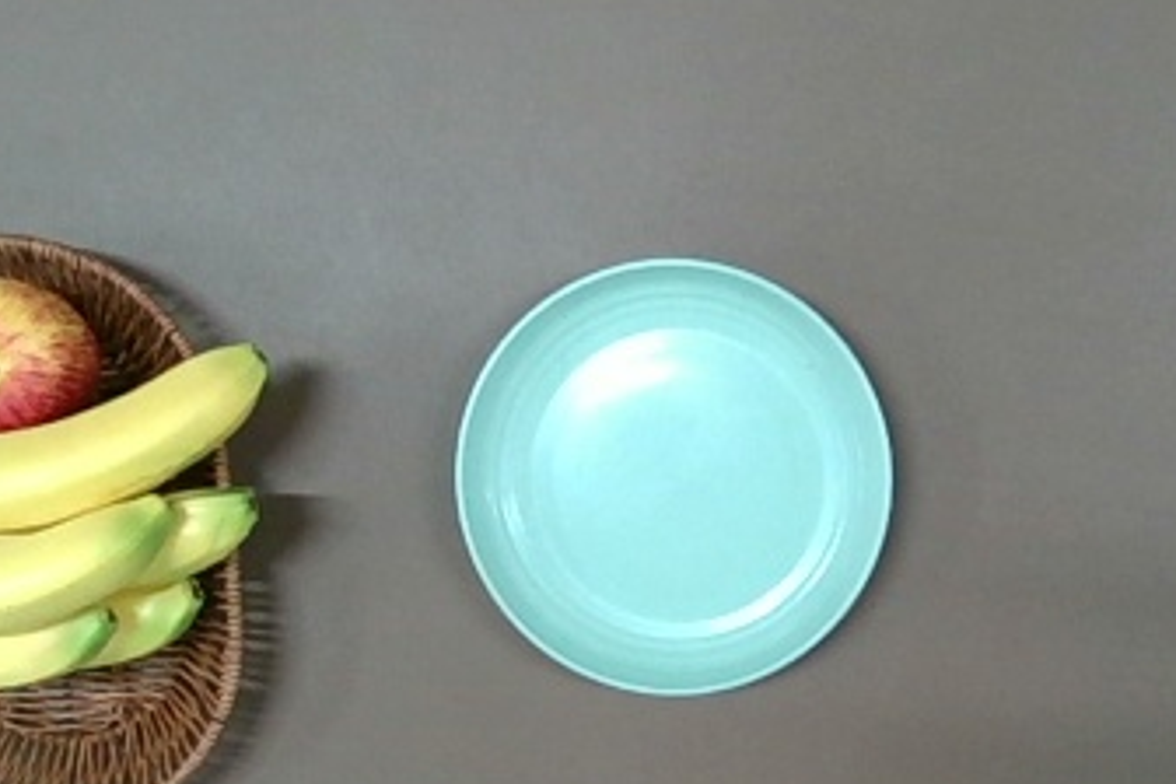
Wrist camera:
Bucketing x into two bins where bin 0 is the right half, which does the apple fall in, column 0 or column 1?
column 1
Is this statement false or true: the apple is smaller than the mint-green plate located at 677,435 in real life?
true
In the sentence 'the apple is ___ than the mint-green plate located at 677,435', which word makes the sentence true, smaller or bigger?
smaller
